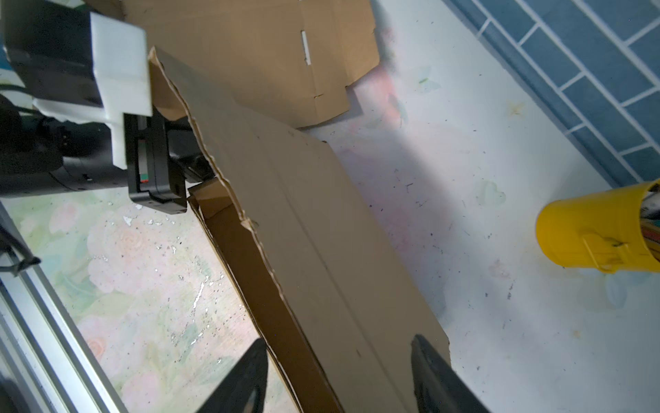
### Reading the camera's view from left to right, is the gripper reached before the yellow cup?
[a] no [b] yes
b

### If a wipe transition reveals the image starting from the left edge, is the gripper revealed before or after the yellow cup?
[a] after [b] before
b

